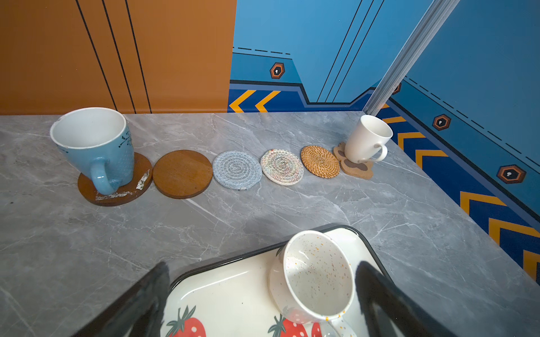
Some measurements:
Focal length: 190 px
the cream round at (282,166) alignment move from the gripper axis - Right by 0.049 m, then down by 0.117 m.
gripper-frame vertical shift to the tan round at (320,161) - Down by 0.126 m.
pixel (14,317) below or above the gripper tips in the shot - Below.
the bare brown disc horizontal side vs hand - Left.
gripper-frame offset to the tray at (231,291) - Left by 0.044 m, then down by 0.187 m, then forward by 0.107 m.
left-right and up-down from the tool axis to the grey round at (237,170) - Left by 0.052 m, then down by 0.106 m.
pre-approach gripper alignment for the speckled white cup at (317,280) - Right by 0.087 m, then down by 0.196 m.
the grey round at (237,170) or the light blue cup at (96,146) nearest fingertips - The light blue cup.
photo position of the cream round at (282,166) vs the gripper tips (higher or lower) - Higher.
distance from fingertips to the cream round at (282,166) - 0.362 m.
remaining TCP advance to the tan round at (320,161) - 0.381 m.
